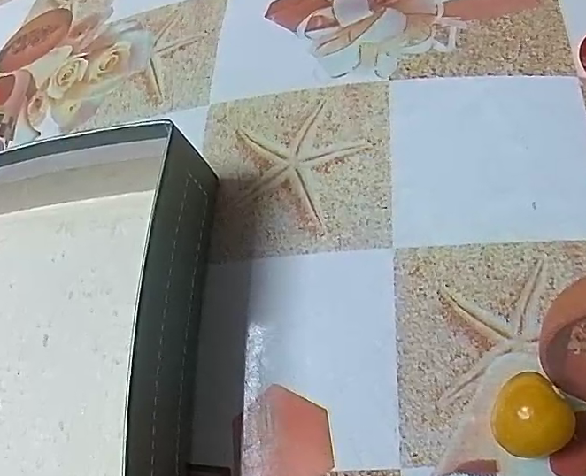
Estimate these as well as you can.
extra camera distance the surface at x=144, y=190 compared to the surface at x=156, y=434 = 6 centimeters
farther object (the empty dark-rimmed tray located at x=168, y=317 | the surface at x=100, y=126) = the surface at x=100, y=126
depth at the surface at x=407, y=410 = 14 centimeters
